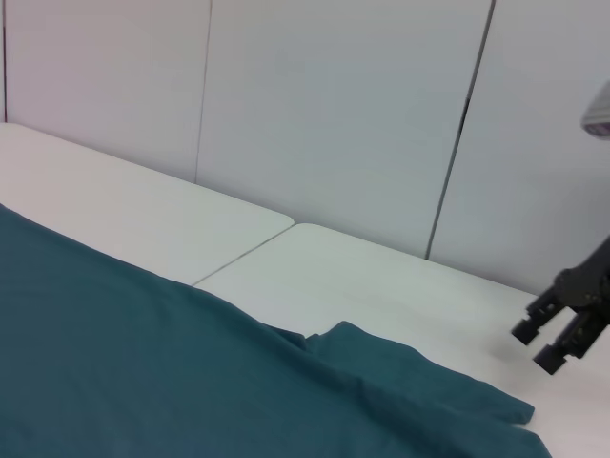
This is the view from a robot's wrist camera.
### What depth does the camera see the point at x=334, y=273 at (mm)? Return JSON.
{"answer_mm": 712}

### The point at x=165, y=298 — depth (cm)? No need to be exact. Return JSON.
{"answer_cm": 57}

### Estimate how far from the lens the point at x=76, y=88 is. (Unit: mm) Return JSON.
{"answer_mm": 987}

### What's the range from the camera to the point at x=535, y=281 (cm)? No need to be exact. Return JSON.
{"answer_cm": 77}

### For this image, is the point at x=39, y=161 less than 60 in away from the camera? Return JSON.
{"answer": true}

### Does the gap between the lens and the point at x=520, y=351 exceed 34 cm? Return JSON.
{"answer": true}

